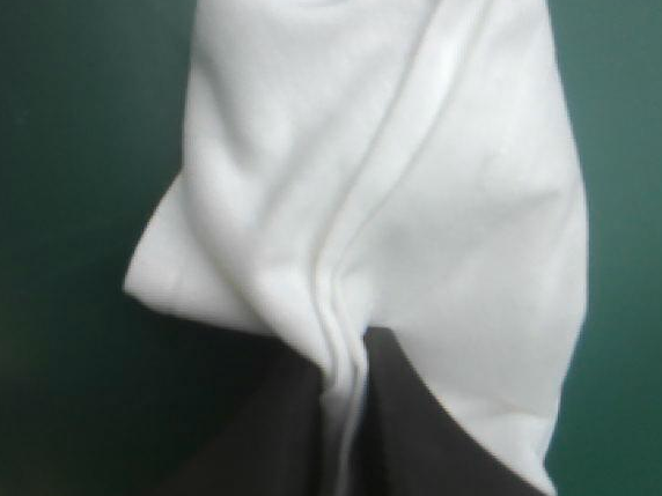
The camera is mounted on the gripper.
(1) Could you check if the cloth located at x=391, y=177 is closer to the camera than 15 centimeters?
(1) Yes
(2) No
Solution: (1) Yes
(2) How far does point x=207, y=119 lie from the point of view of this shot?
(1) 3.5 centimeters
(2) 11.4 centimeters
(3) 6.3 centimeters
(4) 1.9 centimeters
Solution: (2) 11.4 centimeters
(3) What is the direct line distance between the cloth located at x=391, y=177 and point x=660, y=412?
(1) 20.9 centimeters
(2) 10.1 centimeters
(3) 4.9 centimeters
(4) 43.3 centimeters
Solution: (2) 10.1 centimeters
